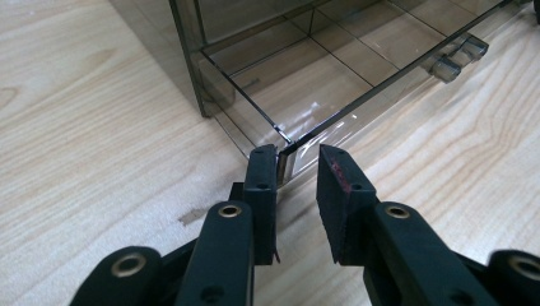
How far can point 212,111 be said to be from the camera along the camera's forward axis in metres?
0.13

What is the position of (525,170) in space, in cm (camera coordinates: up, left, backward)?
(-0.8, -12.1, -13.0)

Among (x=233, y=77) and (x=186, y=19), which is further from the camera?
(x=233, y=77)

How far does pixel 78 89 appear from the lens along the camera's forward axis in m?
0.14

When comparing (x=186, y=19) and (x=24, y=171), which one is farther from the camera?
(x=24, y=171)

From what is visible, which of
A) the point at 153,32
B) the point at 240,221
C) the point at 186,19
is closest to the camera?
the point at 240,221

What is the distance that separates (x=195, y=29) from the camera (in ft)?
0.31

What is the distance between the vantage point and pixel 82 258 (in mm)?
102

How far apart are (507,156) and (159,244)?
164mm

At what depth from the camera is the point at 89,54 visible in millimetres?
156

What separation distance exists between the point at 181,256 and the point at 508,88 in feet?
0.64

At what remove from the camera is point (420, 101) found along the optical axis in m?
0.15

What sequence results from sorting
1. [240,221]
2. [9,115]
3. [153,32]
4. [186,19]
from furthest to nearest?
[9,115] > [153,32] > [186,19] > [240,221]

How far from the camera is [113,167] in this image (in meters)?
0.12

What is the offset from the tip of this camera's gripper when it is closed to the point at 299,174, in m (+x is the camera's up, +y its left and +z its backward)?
(-0.001, -0.002, 0.005)

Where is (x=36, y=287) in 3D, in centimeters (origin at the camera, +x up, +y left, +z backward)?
(-4.7, 8.2, -9.6)

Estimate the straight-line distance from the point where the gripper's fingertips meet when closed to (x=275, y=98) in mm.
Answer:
48

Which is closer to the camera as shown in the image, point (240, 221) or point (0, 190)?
point (240, 221)

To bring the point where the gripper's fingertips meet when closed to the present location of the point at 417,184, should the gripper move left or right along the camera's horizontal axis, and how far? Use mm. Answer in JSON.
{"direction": "right", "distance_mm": 56}

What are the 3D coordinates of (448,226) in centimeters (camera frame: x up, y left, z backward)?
(-3.0, -7.5, -11.5)

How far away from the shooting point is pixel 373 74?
0.16m

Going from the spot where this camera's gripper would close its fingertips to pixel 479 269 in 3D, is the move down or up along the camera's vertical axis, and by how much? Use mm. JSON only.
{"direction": "down", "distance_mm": 17}

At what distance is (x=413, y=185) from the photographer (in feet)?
0.40

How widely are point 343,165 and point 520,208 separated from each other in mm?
97

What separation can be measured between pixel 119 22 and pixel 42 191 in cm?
11.3

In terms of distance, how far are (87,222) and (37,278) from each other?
0.90 inches
